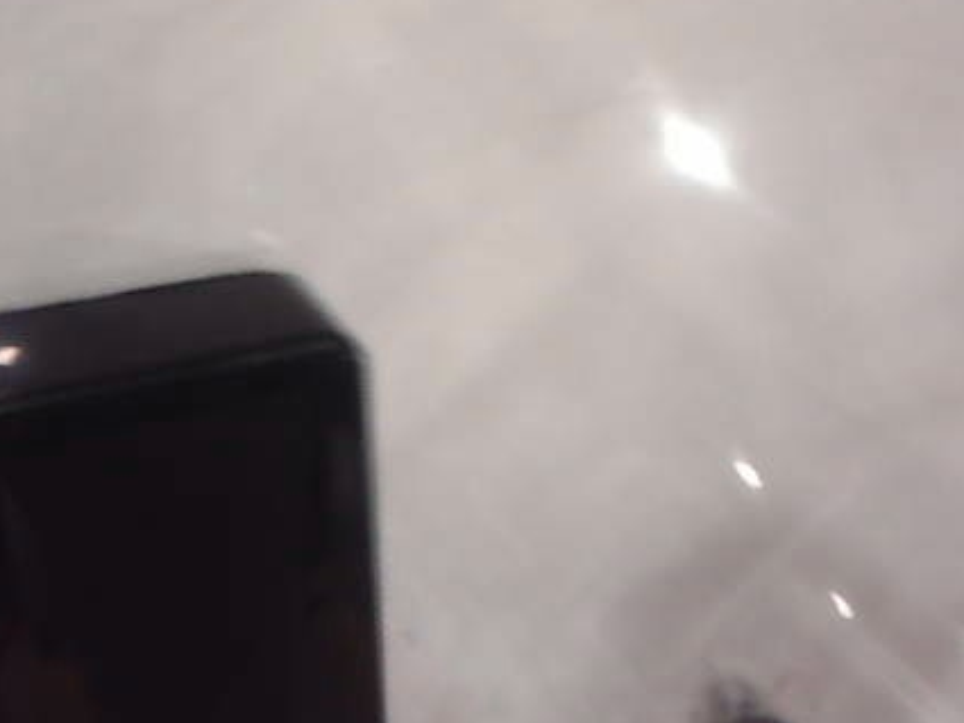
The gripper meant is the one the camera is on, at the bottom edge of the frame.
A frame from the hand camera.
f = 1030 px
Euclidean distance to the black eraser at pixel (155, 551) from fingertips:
0.037 m
